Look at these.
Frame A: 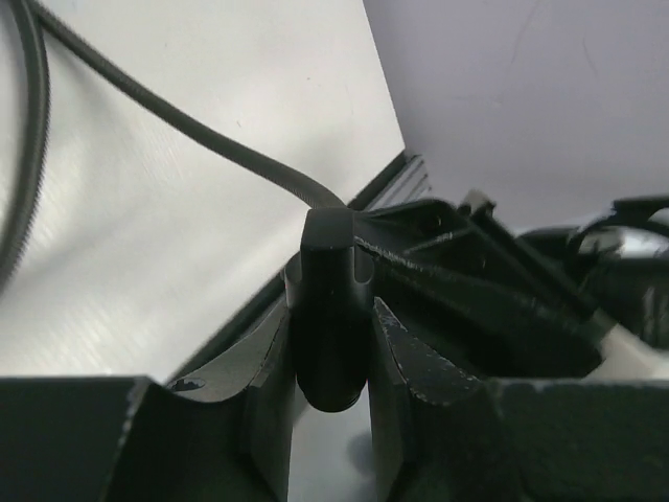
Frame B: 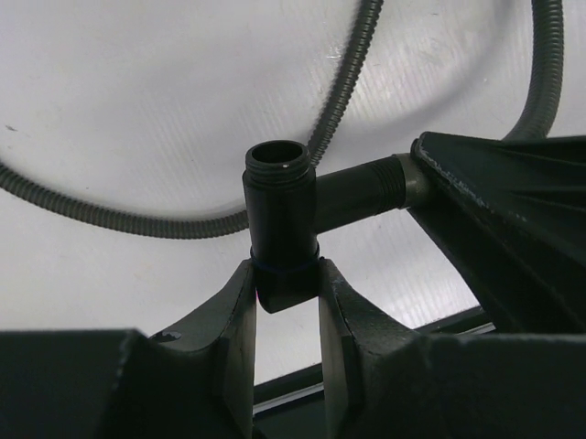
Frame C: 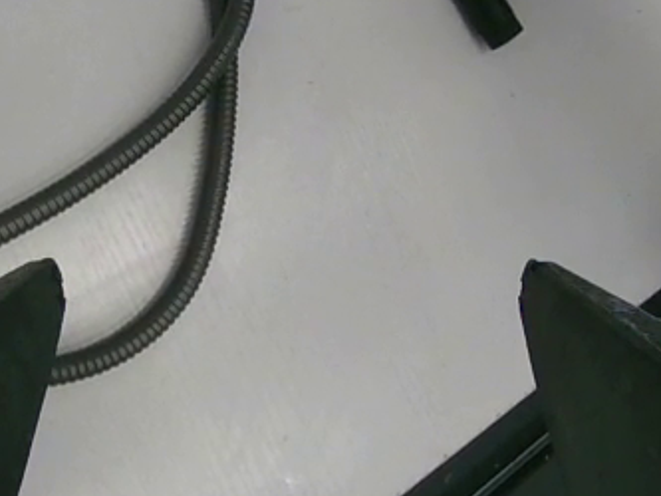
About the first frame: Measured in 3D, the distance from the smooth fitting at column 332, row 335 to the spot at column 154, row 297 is 29.0 centimetres.
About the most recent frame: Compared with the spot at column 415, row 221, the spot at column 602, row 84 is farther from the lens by 9.1 centimetres.
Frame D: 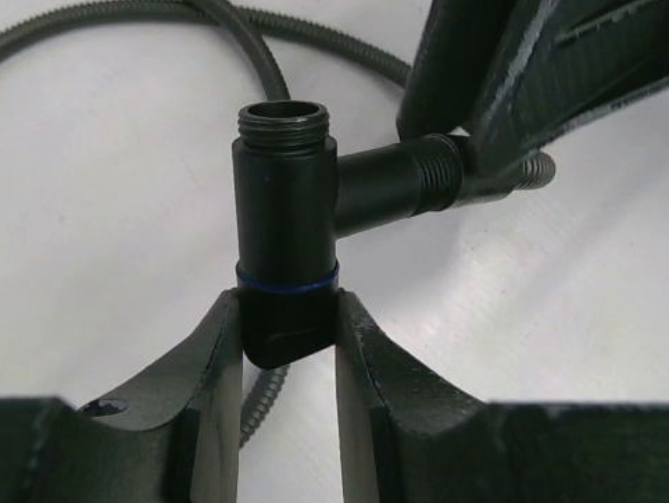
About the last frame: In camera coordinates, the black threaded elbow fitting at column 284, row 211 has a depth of 11.5 centimetres.
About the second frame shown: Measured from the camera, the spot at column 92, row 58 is 22.3 centimetres away.
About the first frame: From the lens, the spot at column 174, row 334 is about 37.3 centimetres away.
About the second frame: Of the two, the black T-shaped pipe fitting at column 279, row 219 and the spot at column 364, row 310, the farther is the black T-shaped pipe fitting at column 279, row 219.
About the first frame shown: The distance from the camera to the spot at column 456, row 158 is 78.7 centimetres.
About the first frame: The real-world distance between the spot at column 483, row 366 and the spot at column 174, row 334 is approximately 29.1 centimetres.
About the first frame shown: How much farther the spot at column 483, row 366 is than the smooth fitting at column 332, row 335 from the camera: 6.0 centimetres.
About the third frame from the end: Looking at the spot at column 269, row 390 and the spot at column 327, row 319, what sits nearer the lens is the spot at column 327, row 319.
